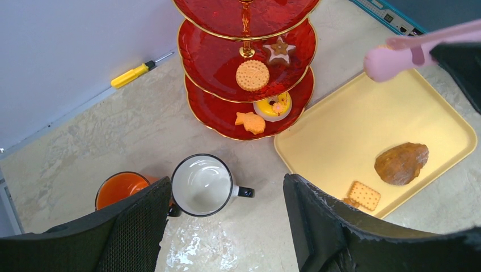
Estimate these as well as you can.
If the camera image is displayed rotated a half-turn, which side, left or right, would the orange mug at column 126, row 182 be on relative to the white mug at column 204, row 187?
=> right
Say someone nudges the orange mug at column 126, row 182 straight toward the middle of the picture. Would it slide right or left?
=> right
